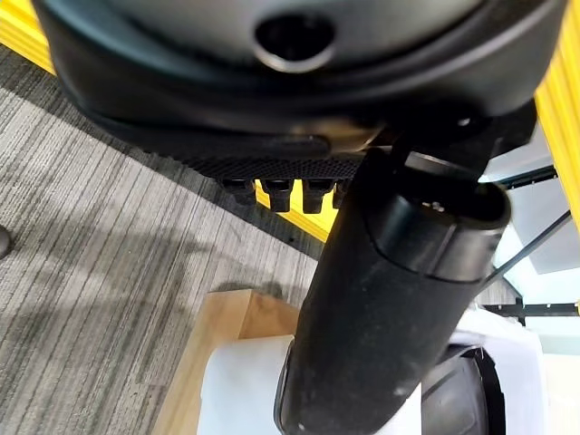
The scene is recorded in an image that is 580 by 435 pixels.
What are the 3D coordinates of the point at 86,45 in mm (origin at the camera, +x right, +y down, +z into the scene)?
(-36, -30, 45)

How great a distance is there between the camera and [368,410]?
0.278 ft

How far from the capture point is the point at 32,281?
15.89 inches

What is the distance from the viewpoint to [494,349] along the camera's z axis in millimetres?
395

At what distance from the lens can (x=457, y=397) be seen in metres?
0.343

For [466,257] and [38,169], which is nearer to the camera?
[466,257]

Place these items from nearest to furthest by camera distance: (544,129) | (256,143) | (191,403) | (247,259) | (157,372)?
(256,143)
(544,129)
(191,403)
(157,372)
(247,259)

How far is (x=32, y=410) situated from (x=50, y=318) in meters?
0.126

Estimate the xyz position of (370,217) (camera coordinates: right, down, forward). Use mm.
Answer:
(15, -3, 64)

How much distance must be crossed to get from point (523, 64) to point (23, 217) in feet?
1.921

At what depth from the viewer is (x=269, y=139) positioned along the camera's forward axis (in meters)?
0.062

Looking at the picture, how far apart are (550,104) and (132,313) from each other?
0.625 m

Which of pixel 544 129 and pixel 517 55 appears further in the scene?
pixel 544 129

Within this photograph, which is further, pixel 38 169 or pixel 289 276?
pixel 289 276

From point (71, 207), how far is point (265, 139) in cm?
53.6

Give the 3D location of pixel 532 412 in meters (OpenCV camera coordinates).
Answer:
(0.330, 0.267, 0.393)

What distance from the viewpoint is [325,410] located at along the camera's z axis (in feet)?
0.286

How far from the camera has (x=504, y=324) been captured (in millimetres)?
352

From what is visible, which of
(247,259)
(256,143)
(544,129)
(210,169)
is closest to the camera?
(256,143)

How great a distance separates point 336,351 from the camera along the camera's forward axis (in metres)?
0.078

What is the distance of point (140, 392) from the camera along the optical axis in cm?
46.3

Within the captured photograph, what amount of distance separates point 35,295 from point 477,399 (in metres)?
0.645

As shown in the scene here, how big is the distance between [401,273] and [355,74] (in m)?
0.042
